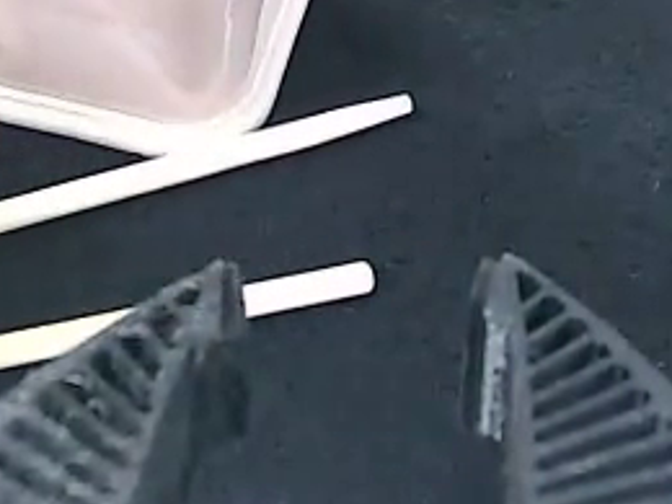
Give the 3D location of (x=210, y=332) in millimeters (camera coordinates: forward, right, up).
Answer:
(125, -13, -8)

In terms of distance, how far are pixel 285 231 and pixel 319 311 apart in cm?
1.7

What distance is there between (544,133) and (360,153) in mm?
36

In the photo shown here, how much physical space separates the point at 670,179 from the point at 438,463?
70 millimetres

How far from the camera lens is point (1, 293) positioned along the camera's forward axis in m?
0.208

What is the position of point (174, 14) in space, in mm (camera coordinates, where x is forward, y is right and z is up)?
(208, -29, 43)

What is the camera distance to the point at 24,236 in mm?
213

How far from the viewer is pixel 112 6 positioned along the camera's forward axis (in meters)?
0.208

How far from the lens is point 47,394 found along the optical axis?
0.370ft

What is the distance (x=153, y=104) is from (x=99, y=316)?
0.044 meters

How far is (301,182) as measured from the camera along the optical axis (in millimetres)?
218

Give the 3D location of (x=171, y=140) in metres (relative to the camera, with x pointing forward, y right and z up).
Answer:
(0.222, -0.031, 0.021)

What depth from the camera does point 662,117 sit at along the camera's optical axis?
0.226 m

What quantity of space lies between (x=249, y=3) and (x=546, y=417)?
0.417 ft

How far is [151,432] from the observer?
10.9 cm

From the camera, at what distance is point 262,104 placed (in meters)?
0.225

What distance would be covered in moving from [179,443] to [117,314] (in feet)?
0.309

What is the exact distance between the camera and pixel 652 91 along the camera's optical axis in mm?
229

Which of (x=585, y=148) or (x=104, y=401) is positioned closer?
(x=104, y=401)
